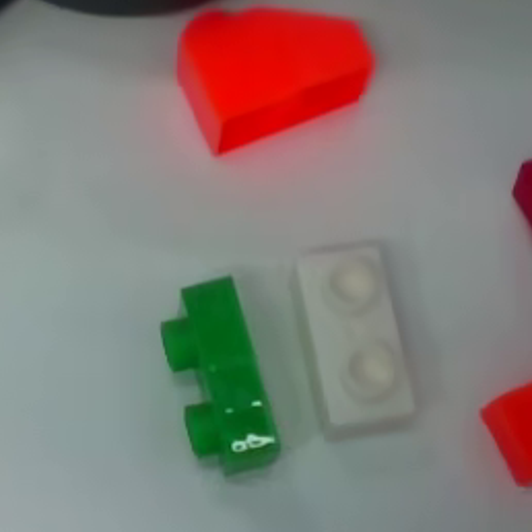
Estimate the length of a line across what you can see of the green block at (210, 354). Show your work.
Real span ~ 3.3 cm
Edge pixels: (191, 287), (243, 470)
Span in pixels = sqrt((243 - 191)**2 + (470 - 287)**2) = 190 px
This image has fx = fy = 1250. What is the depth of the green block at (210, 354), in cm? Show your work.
Distance = focal length * real span / span in pixels = 1250 * 3.3 / 190 = 21.7 cm
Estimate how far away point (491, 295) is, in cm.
23.4
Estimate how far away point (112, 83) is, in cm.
24.1
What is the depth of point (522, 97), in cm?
24.6
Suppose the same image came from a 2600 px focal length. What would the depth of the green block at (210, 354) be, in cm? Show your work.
Distance = focal length * real span / span in pixels = 2600 * 3.3 / 190 = 45.2 cm
